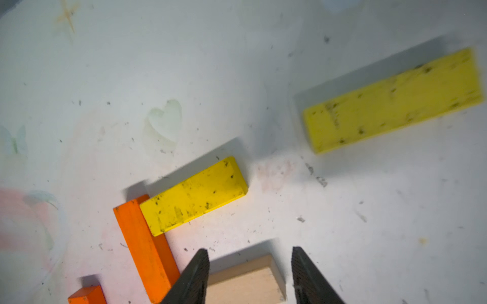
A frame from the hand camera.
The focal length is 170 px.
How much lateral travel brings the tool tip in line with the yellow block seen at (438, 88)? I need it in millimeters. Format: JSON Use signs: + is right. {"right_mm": 107}
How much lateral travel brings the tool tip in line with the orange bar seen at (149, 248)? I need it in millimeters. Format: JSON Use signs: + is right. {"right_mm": -85}
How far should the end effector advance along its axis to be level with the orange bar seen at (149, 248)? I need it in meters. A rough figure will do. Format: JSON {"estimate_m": 0.04}
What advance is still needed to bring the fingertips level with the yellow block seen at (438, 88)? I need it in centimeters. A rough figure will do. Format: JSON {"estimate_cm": 4}
